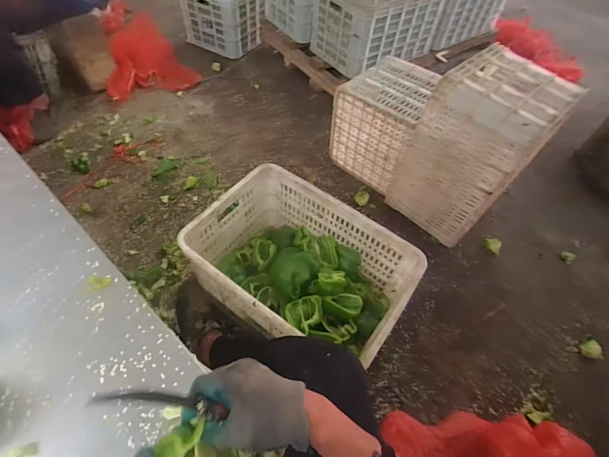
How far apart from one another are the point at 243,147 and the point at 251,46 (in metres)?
0.788

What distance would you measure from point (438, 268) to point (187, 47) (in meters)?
1.663

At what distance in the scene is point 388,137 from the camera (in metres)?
1.130

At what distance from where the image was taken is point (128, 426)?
0.486 metres

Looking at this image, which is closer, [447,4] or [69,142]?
[69,142]

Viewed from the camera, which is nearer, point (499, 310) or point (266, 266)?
point (266, 266)

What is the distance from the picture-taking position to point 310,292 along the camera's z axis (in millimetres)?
916

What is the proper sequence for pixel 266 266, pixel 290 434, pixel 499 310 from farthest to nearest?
1. pixel 499 310
2. pixel 266 266
3. pixel 290 434

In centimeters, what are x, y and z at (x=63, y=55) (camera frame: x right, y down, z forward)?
(-97.3, -69.8, 136.6)

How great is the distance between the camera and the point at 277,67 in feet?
5.927

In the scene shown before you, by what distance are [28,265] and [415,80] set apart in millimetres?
1197

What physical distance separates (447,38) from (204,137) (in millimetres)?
1335

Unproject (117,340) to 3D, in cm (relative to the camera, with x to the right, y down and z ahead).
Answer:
(-30.7, 18.3, 55.4)

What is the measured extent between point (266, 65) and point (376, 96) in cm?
91.9

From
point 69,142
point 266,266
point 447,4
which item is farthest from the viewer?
point 447,4

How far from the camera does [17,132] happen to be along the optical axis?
3.985ft

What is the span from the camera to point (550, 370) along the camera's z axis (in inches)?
40.22

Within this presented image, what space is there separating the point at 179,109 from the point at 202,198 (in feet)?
1.739

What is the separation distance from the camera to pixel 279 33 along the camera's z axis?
1752 mm

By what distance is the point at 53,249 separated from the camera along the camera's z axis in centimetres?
64.3

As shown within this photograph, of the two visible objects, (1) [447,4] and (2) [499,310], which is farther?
(1) [447,4]

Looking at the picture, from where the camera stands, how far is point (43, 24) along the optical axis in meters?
1.238

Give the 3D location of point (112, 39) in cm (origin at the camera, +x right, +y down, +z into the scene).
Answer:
(-87.0, -85.3, 153.2)
